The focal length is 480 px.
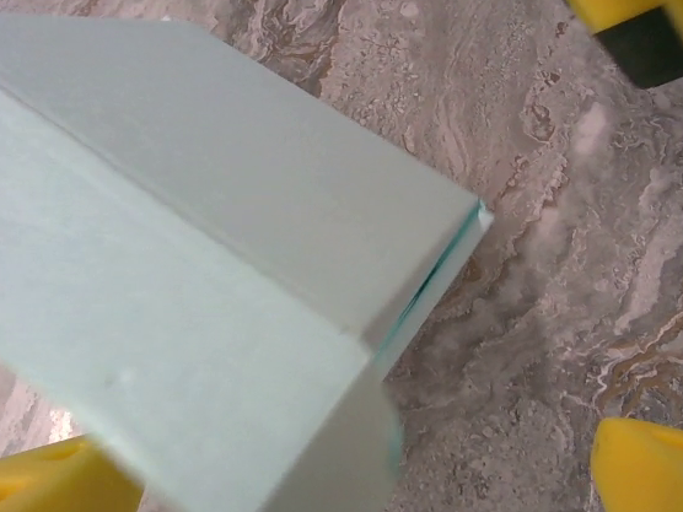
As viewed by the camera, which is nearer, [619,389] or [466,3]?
[619,389]

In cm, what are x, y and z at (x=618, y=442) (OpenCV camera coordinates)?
(5.0, 3.3, 8.2)

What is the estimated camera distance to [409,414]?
0.186 meters

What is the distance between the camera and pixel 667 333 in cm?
19.6

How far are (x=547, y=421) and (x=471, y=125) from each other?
139mm

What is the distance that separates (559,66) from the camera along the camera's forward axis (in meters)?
0.245

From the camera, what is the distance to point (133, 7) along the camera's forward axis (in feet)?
0.853

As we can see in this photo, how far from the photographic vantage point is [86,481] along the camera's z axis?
7.8 centimetres

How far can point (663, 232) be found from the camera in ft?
0.696

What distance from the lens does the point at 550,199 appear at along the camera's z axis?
218mm

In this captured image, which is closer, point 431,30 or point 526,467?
point 526,467

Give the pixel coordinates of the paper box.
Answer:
(188, 276)

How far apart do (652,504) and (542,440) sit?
116 mm

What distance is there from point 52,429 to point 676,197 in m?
0.287

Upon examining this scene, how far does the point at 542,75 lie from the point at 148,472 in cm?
25.1

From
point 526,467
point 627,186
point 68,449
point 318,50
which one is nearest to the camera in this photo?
point 68,449

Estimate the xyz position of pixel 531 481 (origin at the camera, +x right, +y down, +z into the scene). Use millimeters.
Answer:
(72, 86, 177)

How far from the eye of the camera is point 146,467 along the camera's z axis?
70 mm
